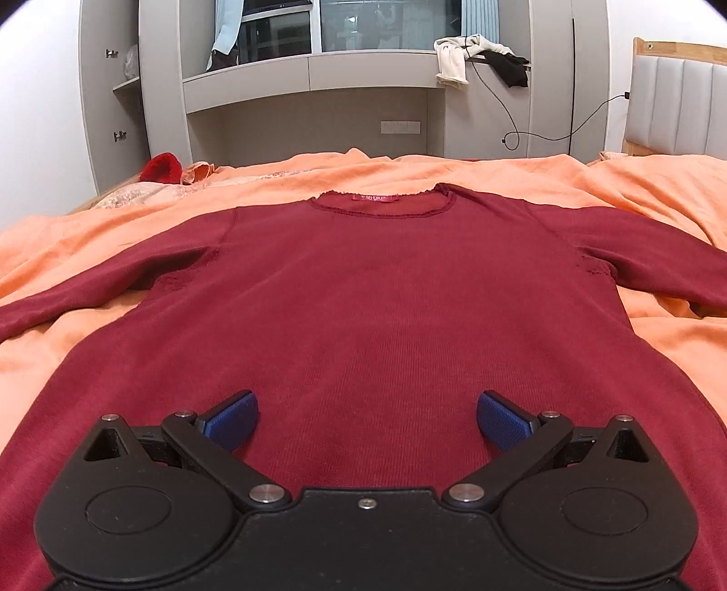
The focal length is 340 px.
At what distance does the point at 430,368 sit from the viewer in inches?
6.99

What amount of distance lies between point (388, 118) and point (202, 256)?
2.04 metres

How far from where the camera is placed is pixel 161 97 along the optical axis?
1.29 m

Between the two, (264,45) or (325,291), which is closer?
(325,291)

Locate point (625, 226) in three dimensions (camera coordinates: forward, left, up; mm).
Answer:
(310, -303, 107)

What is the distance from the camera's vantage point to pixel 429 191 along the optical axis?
0.43 m

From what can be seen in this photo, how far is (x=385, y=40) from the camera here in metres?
1.82

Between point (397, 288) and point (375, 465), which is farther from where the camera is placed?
point (397, 288)

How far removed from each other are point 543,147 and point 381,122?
101.8cm

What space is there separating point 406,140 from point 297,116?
28.74 inches

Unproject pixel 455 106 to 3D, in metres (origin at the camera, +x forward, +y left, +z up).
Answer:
(1.420, -0.424, 1.040)

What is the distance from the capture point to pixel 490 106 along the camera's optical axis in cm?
140.0

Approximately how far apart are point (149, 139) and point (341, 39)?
1.44 metres

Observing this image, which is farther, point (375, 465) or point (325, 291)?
point (325, 291)

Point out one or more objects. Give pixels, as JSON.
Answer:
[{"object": "orange bedcover", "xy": [659, 196]}, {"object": "padded headboard", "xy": [677, 109]}]

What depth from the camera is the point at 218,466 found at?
7.2 cm

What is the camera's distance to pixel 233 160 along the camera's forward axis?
6.676 ft

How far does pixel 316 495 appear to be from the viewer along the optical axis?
63mm
